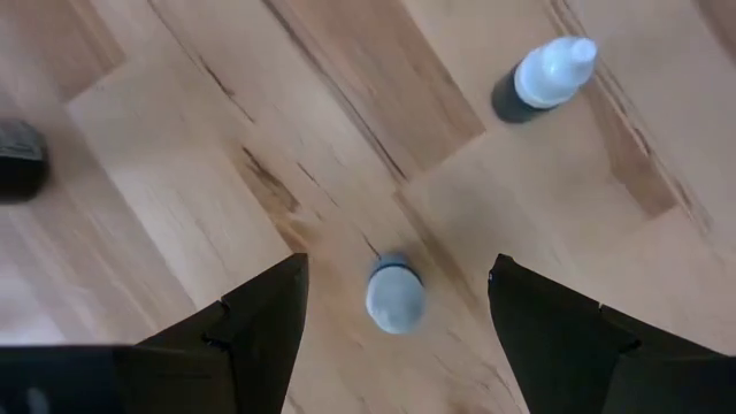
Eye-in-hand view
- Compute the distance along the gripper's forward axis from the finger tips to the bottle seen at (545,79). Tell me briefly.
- About 0.5 inches, forward only.
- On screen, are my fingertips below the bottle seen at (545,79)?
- Yes.
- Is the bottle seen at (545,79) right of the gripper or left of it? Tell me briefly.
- Right, judging by the image.
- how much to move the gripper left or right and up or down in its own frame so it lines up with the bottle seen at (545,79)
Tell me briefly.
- Shift 1.5 inches right and 2.1 inches up.
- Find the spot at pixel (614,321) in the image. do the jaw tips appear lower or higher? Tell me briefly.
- In the image, the jaw tips appear higher than the spot at pixel (614,321).
